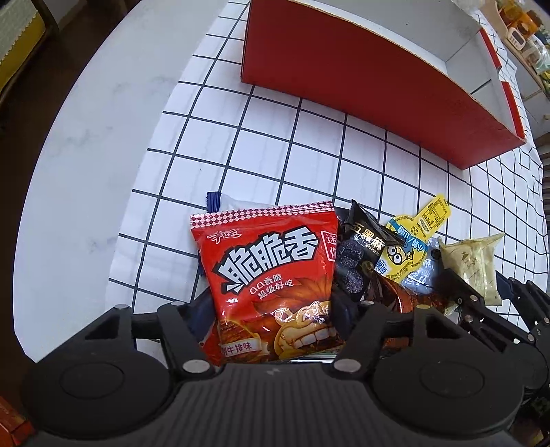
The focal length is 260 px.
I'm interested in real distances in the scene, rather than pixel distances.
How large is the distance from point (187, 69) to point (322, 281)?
0.776 ft

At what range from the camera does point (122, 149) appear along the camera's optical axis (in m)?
0.198

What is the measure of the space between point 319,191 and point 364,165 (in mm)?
57

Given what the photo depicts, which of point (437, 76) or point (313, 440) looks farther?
point (437, 76)

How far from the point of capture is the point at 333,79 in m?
0.191

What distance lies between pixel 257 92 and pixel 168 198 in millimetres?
130

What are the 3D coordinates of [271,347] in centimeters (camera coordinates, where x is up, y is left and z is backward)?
(-6.2, 0.0, -12.6)

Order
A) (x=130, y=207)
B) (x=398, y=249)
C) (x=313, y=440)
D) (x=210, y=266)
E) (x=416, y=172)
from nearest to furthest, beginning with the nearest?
(x=313, y=440), (x=210, y=266), (x=130, y=207), (x=398, y=249), (x=416, y=172)

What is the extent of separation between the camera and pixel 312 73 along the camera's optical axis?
0.191 m

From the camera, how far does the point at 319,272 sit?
13.7 cm

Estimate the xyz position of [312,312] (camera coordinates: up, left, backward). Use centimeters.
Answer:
(-4.4, -2.2, -13.1)

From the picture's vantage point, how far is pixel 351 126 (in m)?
0.236

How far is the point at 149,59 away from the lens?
212 millimetres

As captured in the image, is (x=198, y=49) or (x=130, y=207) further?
(x=198, y=49)

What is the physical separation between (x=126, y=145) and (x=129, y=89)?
2.68 inches

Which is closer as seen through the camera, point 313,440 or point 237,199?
point 313,440

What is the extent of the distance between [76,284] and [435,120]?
36.4 centimetres

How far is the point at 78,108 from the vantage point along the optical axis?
19.4 centimetres

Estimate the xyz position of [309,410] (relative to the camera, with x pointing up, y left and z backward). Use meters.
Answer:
(-0.039, -0.008, -0.045)

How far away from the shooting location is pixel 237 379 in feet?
0.181

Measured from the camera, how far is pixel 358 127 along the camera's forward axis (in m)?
0.237

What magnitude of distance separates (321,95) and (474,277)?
0.221 meters

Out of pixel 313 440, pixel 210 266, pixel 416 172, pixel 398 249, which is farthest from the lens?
pixel 416 172
